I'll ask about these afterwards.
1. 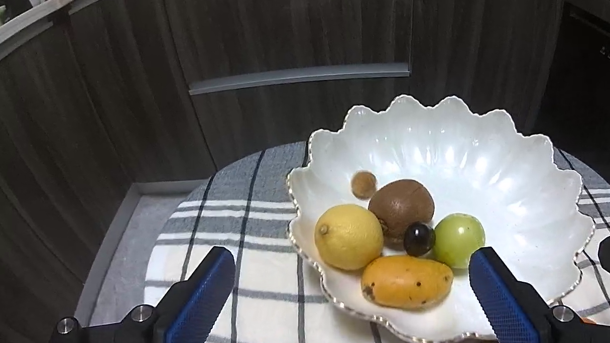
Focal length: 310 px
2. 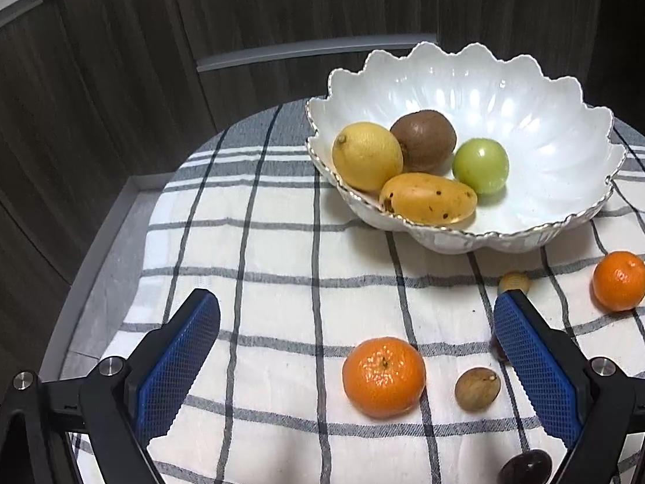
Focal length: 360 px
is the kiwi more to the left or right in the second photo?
right

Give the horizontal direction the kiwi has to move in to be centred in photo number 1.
left

